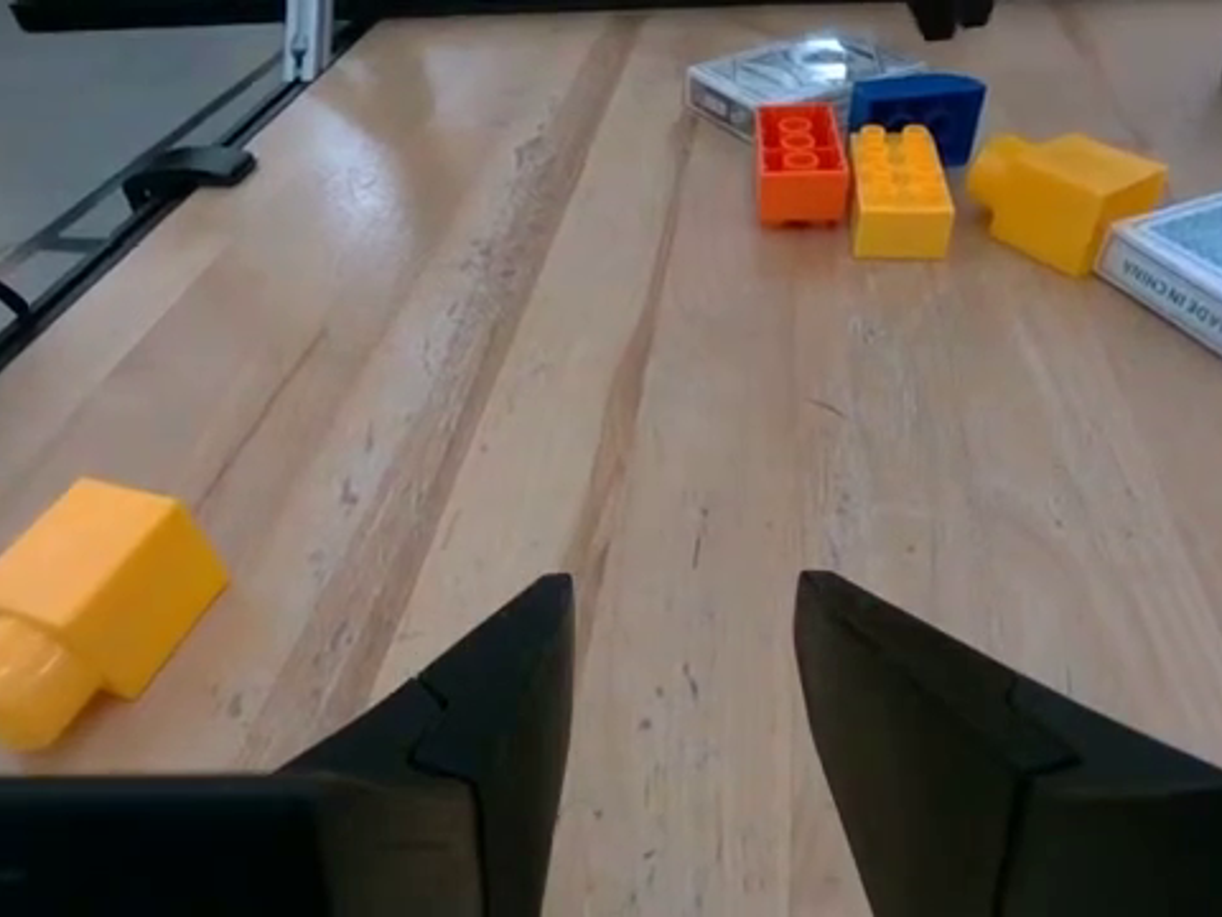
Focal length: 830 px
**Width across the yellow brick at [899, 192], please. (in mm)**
31 millimeters

